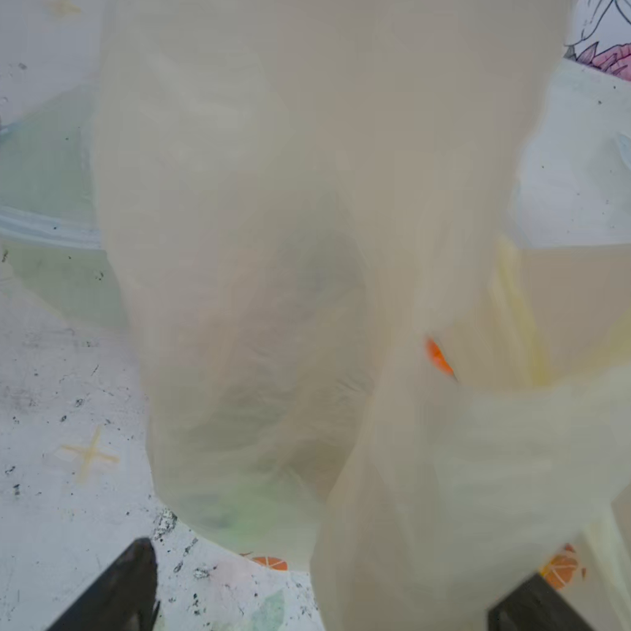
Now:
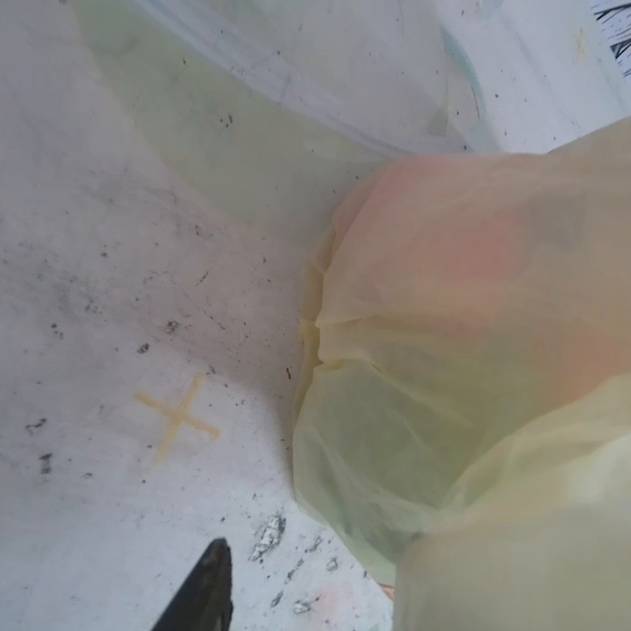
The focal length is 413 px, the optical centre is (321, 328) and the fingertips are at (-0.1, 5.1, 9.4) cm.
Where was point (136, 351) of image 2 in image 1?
[59, 421]
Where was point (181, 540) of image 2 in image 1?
[99, 528]
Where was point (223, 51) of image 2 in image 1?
[92, 240]
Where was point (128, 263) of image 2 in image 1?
[50, 375]
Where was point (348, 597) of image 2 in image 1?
[246, 567]
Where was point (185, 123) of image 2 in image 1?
[74, 289]
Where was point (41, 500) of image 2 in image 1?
[16, 509]
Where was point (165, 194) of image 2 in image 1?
[66, 331]
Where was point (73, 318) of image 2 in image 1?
[23, 411]
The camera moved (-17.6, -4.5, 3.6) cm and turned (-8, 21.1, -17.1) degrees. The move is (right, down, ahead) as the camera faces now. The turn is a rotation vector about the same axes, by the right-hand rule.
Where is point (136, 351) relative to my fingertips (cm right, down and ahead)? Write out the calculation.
Match in image 1: (59, 421)
Lens distortion: small
Without the rotation = (59, 421) rotated by (8, -21.1, 17.1) degrees = (-246, 246)
Parallax in x = -246 − 136 = -382 px
Pixels from centre = -246 − 321 = -567 px
Depth = (focal length × move right − pixels from centre × move ahead) / parallax = (413 × (-17.6) − (-567) × 3.6) / (-382) = (-7268.8 − (-2041.2)) / (-382) = -5227.6 / (-382) = 13.7 cm
Right of the camera = (x − centre x) × depth / focal length = (136 − 321) × 13.7 / 413 = -6.1 cm
Down from the camera = (y − centre y) × depth / focal length = (351 − 328) × 13.7 / 413 = 0.8 cm
From the fingertips = (right, down, depth) − fingertips = (-6.1, 0.8, 13.7) − (-0.1, 5.1, 9.4) = (-6.0, -4.3, 4.3) cm
Between the fingers? no
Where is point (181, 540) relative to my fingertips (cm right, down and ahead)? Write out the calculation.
Match in image 1: (99, 528)
Lens distortion: small
Without the rotation = (99, 528) rotated by (8, -21.1, 17.1) degrees = (-201, 399)
Parallax in x = -201 − 181 = -382 px
Pixels from centre = -201 − 321 = -522 px
Depth = (focal length × move right − pixels from centre × move ahead) / parallax = (413 × (-17.6) − (-522) × 3.6) / (-382) = (-7268.8 − (-1879.2)) / (-382) = -5389.6 / (-382) = 14.1 cm
Right of the camera ≈ -4.8 cm
Down from the camera ≈ 6.8 cm
From the fingertips = (right, down, depth) − fingertips = (-4.8, 6.8, 14.1) − (-0.1, 5.1, 9.4) = (-4.7, 1.7, 4.7) cm
Between the fingers? no
